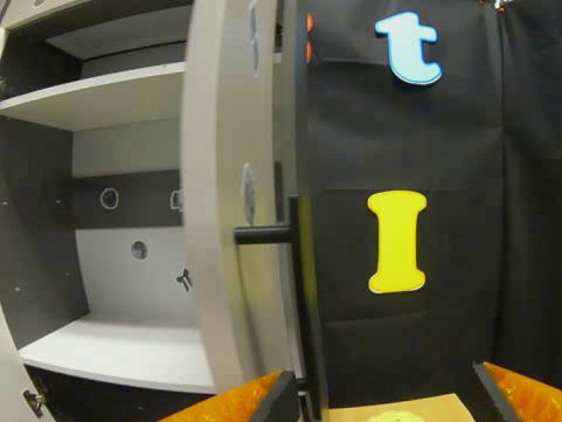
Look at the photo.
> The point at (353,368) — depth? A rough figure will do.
103 cm from the camera.
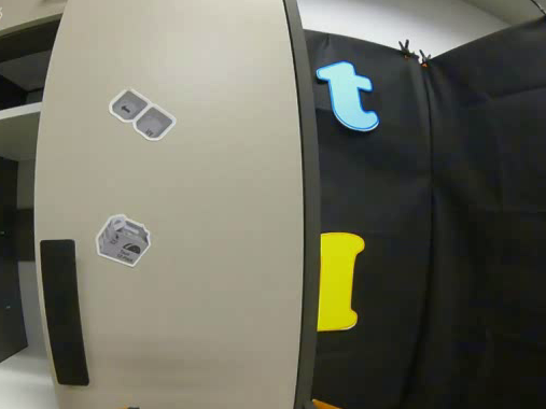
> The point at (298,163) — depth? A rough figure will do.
33 cm from the camera.
